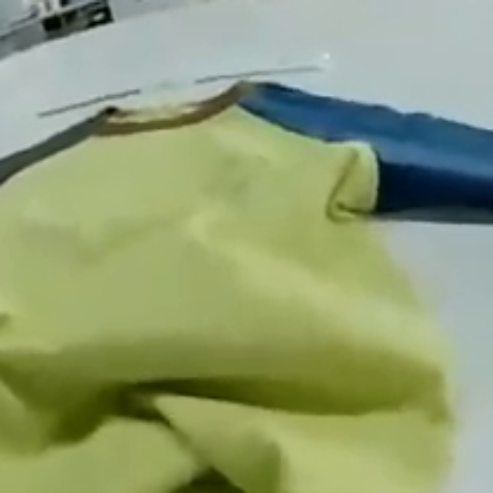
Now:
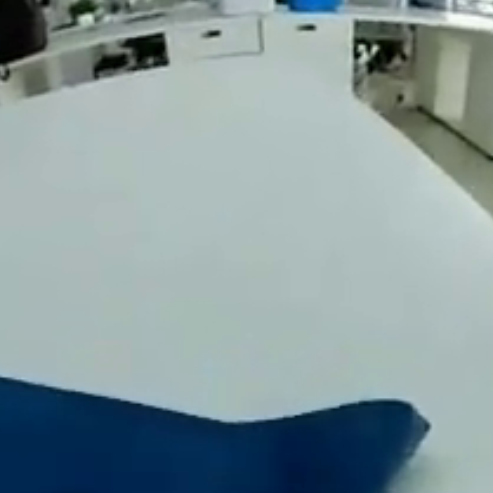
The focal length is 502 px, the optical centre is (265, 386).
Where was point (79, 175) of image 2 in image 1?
[462, 48]
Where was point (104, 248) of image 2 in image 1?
out of view
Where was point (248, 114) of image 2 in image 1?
out of view
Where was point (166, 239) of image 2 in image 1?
out of view
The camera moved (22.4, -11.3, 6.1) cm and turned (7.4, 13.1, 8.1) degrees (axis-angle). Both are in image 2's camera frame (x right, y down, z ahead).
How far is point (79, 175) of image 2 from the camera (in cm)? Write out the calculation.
Match in image 1: (462, 48)
Lens distortion: too large to triangulate
Depth by eye ~ 40.4 cm
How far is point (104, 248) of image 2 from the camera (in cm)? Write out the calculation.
Match in image 1: out of view, so can't triangulate
Depth by eye ~ 30.7 cm
